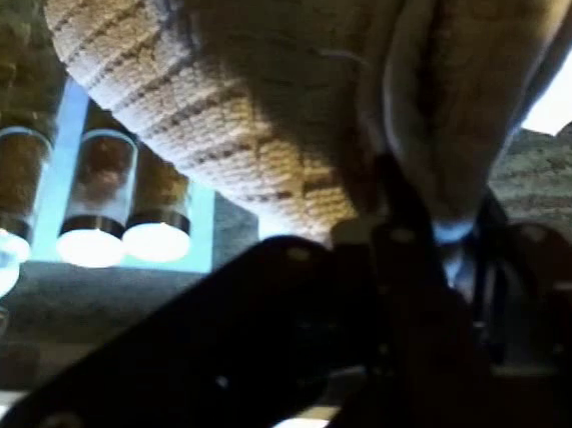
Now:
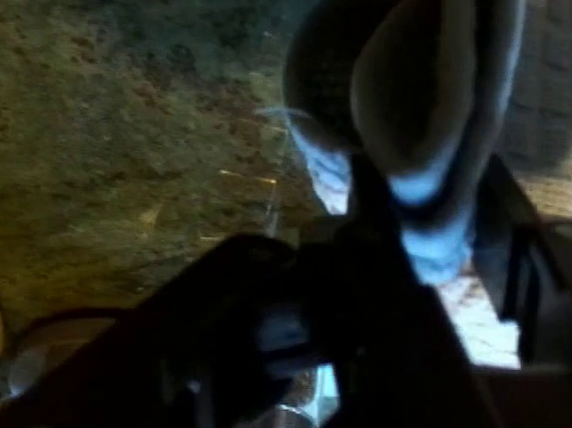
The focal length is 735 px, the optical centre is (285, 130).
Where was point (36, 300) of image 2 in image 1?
out of view
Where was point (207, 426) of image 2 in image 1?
on the gripper
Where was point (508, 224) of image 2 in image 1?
on the gripper
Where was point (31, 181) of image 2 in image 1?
out of view
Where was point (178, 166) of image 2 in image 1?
out of view
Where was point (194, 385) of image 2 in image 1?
on the gripper
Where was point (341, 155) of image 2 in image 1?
moved
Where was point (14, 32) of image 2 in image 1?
out of view
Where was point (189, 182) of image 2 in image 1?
out of view
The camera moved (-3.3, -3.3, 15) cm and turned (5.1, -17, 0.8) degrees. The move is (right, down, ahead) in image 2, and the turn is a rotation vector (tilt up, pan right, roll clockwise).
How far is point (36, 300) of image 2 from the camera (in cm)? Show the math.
Same point in image 1: out of view, so can't triangulate
Estimated depth ≈ 46.9 cm
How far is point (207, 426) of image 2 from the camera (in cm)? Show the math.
Same point in image 1: it moves with the camera, so can't triangulate
Estimated depth ≈ 10.6 cm
